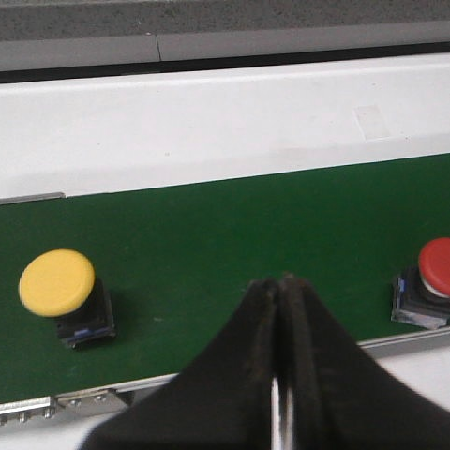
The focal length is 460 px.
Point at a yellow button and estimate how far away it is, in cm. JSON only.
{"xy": [58, 278], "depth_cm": 26.2}
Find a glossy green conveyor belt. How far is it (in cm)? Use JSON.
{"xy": [177, 252], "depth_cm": 34.2}
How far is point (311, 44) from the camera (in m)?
0.539
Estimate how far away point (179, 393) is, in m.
0.068
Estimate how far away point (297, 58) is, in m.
0.551
